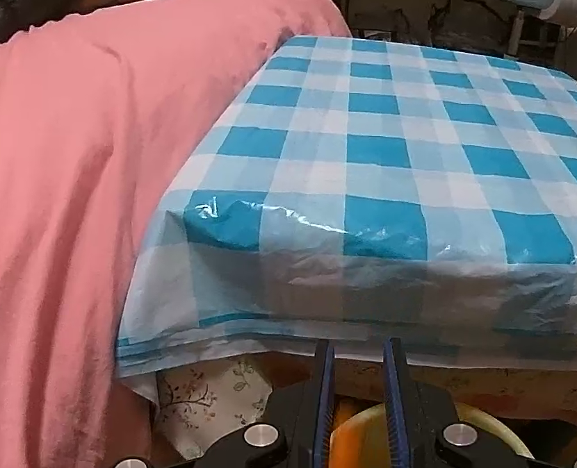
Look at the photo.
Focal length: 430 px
**Question:** Need the closer of the point at x=207, y=149 and the point at x=442, y=335 to the camera. Reply in plain English.
**Answer:** Closer: the point at x=442, y=335

**Question:** Is the point at x=263, y=174 further away from the camera than the point at x=55, y=417? True or false?
**Answer:** True

**Question:** Out of the point at x=17, y=27 and the point at x=422, y=353, which is closer in? Reply in plain English.
**Answer:** The point at x=422, y=353 is closer.

